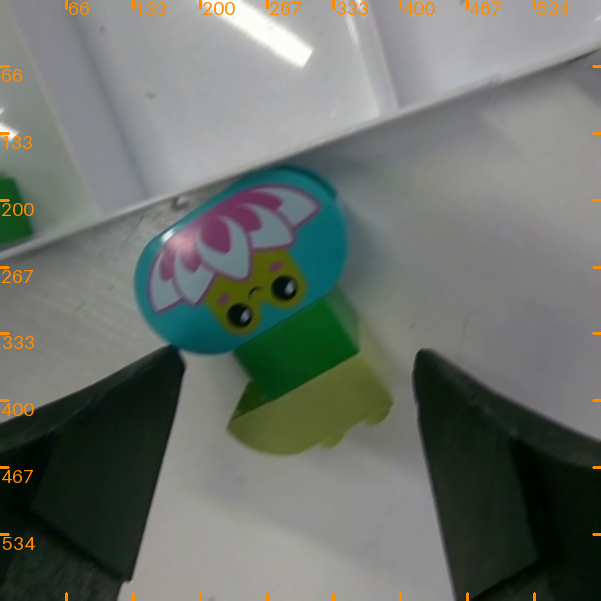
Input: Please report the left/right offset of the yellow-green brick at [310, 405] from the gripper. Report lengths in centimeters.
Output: right: 0.5cm
